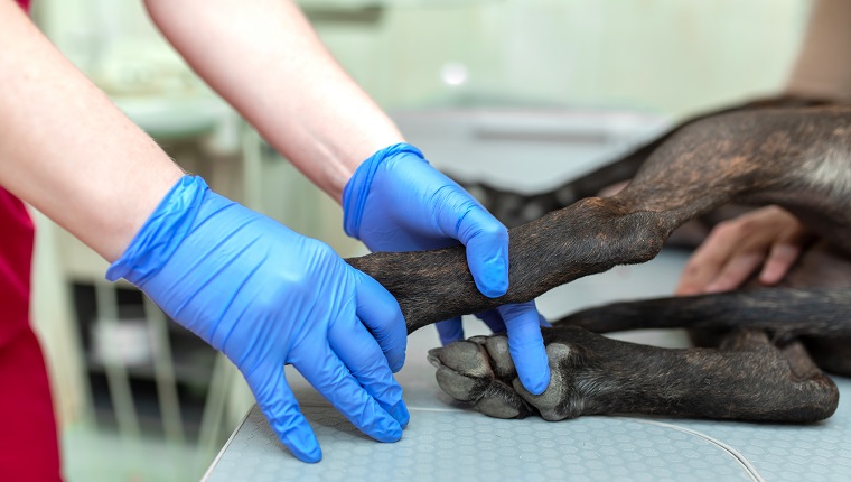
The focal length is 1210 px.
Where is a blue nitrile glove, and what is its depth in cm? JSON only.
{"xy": [274, 311], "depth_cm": 67.2}
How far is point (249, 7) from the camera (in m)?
0.808
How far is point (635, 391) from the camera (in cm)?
73.0
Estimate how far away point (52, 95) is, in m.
0.648
